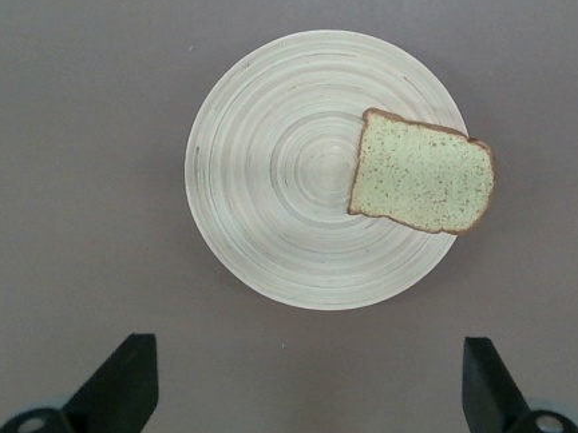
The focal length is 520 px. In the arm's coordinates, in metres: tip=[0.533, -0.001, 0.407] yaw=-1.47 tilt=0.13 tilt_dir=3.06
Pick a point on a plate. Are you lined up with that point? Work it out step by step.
Plate: at (277, 128)
Where the gripper would land: (344, 130)
Gap right in the image: about -0.071 m
Gap up in the image: about 0.003 m
Image right, in the arm's axes = (cos(yaw), sin(yaw)) = (cos(-1.47), sin(-1.47)) = (0.101, -0.995)
Image up, in the arm's axes = (-sin(yaw), cos(yaw)) = (0.995, 0.101)
Move = gap right * image right + gap up * image up = -0.071 * (0.101, -0.995) + 0.003 * (0.995, 0.101) = (-0.004, 0.071) m
New position = tip + move = (0.533, -0.001) + (-0.004, 0.071) = (0.529, 0.070) m
Distance to move = sqrt((-0.004)^2 + 0.071^2) = 0.071 m
Lined up (within 0.02 m)? 0.071 >= 0.02, so no
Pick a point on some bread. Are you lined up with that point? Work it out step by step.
Bread: at (426, 178)
Where the gripper would land: (344, 130)
Gap right in the image: about 0.083 m
Gap up in the image: about -0.045 m
Image right, in the arm's axes = (cos(yaw), sin(yaw)) = (cos(-1.47), sin(-1.47)) = (0.101, -0.995)
Image up, in the arm's axes = (-sin(yaw), cos(yaw)) = (0.995, 0.101)
Move = gap right * image right + gap up * image up = 0.083 * (0.101, -0.995) + (-0.045) * (0.995, 0.101) = (-0.036, -0.087) m
New position = tip + move = (0.533, -0.001) + (-0.036, -0.087) = (0.497, -0.088) m
Distance to move = sqrt((-0.036)^2 + (-0.087)^2) = 0.094 m
Lined up (within 0.02 m)? 0.094 >= 0.02, so no
